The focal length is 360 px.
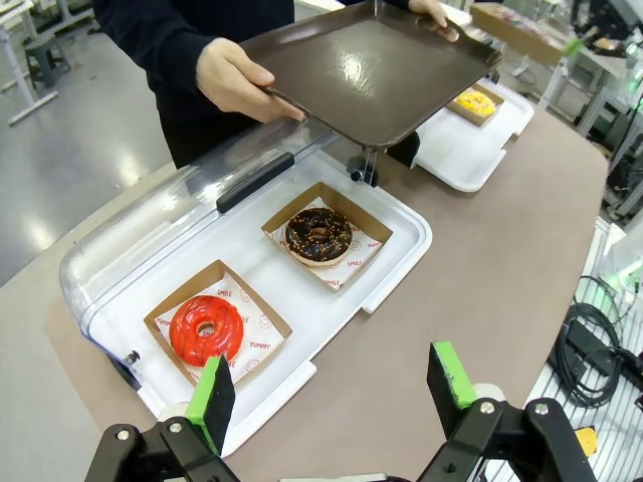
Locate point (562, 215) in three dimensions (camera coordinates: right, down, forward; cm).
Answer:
(48.2, -6.1, 61.6)

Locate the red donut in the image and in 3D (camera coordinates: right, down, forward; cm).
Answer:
[206, 329], at (-13.9, 10.1, 41.9)

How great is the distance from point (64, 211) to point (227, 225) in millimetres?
1593

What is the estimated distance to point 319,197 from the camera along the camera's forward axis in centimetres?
56.3

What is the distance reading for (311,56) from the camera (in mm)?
451

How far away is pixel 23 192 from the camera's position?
5.310 ft

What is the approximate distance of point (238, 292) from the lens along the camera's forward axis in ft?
1.540

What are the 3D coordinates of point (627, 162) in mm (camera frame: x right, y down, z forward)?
(2048, -561, 1765)

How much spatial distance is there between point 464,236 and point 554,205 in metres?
0.253

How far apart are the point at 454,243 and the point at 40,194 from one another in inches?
83.07

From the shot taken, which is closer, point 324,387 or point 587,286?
point 324,387

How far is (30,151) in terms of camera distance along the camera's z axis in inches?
70.96

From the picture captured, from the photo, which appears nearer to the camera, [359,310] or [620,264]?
[359,310]

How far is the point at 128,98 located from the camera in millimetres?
2110

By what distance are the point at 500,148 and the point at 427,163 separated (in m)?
0.194

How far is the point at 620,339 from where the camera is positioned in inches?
24.37

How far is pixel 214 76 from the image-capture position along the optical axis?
365mm

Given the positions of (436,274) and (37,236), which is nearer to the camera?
(436,274)
